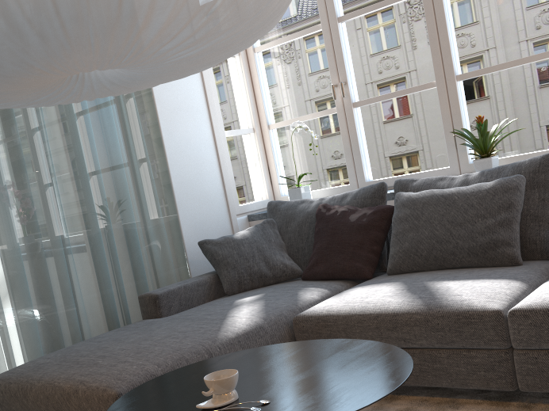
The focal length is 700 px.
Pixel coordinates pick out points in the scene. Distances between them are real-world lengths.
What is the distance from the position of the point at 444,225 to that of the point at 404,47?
62131mm

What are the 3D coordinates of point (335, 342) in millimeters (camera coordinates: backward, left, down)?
(-2179, -190, 430)

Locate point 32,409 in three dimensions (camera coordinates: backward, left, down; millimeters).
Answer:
(-2652, 945, 796)

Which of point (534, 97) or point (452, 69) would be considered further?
point (534, 97)

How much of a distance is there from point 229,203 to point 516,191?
77.1 inches

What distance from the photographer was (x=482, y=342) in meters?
2.55

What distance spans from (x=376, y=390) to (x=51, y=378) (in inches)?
59.9

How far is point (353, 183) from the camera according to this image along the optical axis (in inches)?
180

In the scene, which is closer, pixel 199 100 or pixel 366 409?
pixel 366 409

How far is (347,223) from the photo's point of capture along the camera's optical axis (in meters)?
3.70

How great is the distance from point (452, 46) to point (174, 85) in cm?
1779

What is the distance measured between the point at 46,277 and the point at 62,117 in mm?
848

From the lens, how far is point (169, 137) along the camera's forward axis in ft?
14.0

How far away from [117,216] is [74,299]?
543mm

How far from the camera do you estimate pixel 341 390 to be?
169 centimetres

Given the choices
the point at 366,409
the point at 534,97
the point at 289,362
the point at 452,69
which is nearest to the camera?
the point at 289,362

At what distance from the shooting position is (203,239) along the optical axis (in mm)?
4374

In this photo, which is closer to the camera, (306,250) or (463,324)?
(463,324)

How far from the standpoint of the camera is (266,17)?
230cm

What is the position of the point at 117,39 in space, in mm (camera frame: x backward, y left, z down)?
(-1971, 437, -459)

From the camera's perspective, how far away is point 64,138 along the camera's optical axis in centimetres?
368

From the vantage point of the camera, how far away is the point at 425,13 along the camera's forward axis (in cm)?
412

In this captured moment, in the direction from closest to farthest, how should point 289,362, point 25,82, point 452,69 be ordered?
point 289,362
point 25,82
point 452,69
